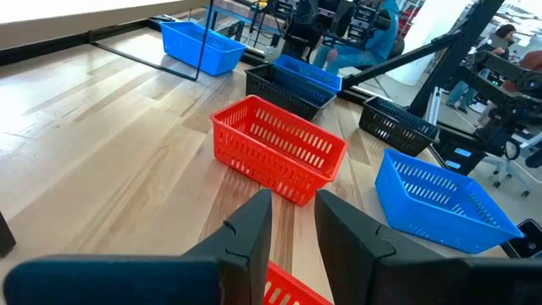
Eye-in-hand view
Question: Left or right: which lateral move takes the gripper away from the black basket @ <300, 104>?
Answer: Left

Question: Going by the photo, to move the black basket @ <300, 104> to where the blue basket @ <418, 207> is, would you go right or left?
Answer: Right

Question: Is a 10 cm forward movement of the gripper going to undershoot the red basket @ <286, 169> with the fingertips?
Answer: Yes

